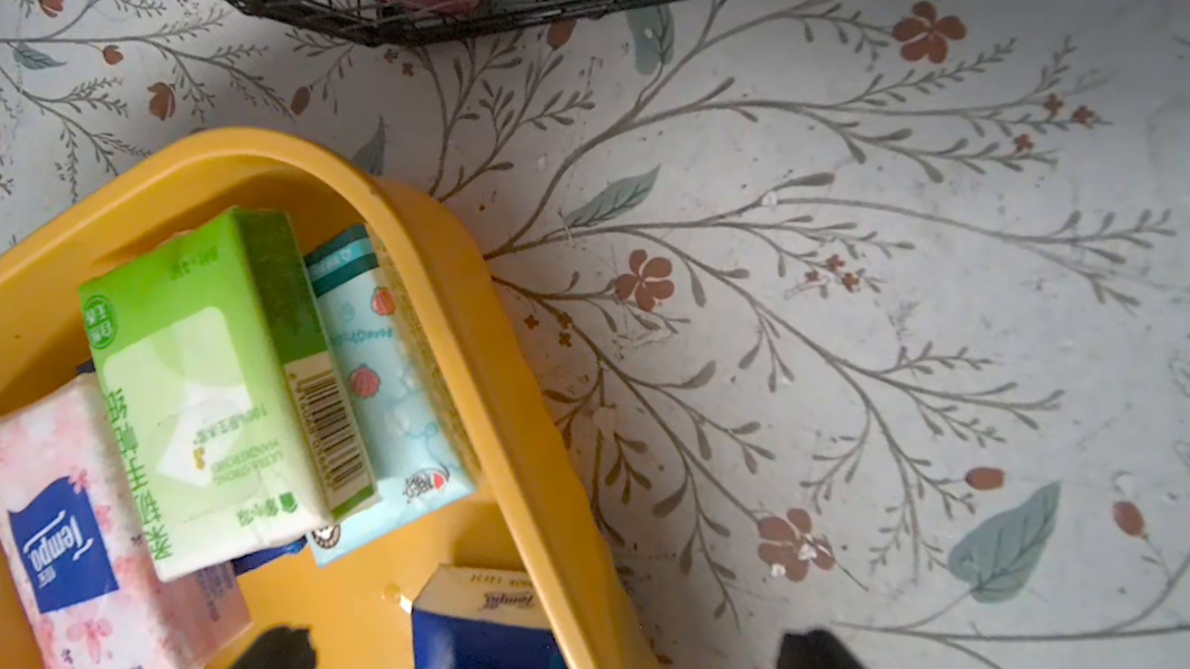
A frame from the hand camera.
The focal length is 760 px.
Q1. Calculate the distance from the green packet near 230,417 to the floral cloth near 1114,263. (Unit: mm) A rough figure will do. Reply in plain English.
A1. About 214 mm, straight-line.

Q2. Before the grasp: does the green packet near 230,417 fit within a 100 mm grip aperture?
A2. yes

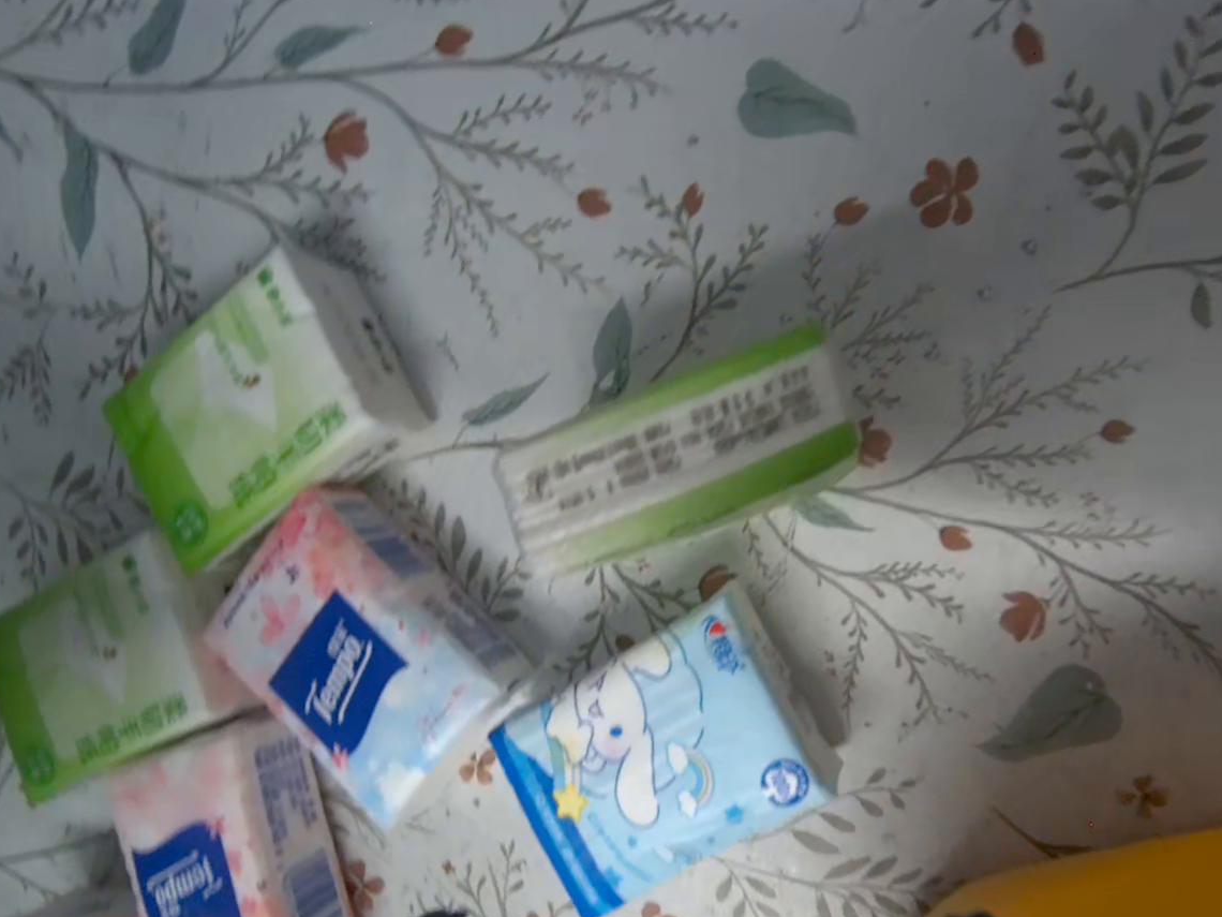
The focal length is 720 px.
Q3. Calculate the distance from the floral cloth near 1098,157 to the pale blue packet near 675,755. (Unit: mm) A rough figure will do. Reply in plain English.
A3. About 172 mm, straight-line.

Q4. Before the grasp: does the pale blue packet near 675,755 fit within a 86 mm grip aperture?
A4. yes

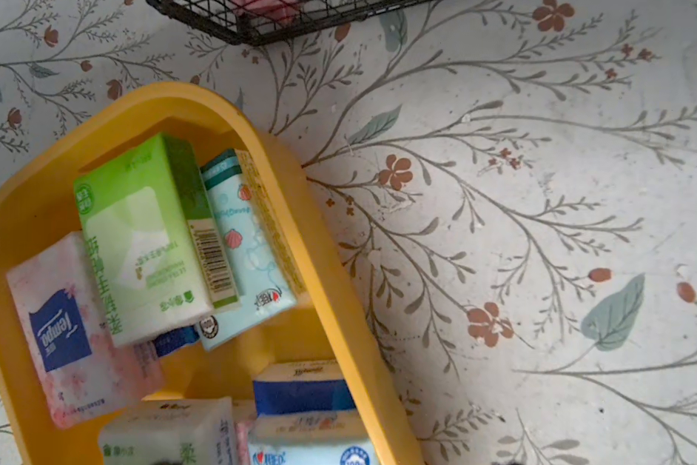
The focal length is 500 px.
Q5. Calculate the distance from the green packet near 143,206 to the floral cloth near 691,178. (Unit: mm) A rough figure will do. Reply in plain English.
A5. About 225 mm, straight-line.

